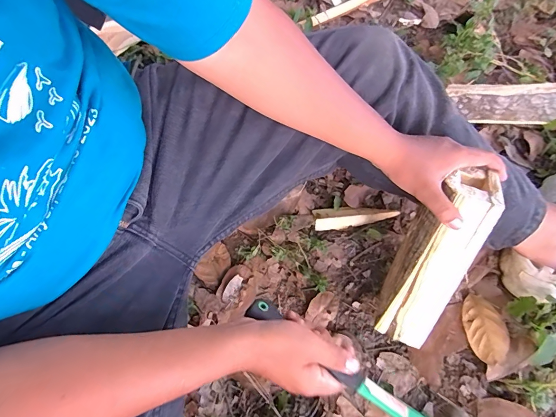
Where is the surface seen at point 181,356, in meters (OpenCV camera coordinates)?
(-0.088, 0.133, 0.318)

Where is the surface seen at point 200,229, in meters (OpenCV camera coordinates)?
(-0.090, 0.024, 0.408)

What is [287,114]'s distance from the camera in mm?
378

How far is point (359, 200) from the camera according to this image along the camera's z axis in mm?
681

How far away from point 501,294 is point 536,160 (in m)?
0.285

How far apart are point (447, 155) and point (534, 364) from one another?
1.192ft

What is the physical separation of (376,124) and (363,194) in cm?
28.4

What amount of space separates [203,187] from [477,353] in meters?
0.489

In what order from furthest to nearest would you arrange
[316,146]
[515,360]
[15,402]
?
1. [515,360]
2. [316,146]
3. [15,402]

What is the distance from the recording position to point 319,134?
409mm

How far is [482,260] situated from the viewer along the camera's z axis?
0.632 m

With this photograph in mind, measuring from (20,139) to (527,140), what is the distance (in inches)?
32.64

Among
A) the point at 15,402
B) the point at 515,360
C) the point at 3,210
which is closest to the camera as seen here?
the point at 3,210

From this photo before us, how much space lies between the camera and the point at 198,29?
271 mm

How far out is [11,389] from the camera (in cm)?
25.4

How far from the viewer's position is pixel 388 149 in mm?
424

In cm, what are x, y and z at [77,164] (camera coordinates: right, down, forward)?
(-15.3, -3.4, 26.5)

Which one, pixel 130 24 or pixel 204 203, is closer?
pixel 130 24

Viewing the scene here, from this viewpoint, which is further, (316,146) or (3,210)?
(316,146)

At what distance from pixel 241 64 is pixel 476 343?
540 mm

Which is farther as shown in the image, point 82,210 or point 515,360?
point 515,360

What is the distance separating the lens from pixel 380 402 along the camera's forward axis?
0.376m

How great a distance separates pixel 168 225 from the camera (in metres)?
0.385
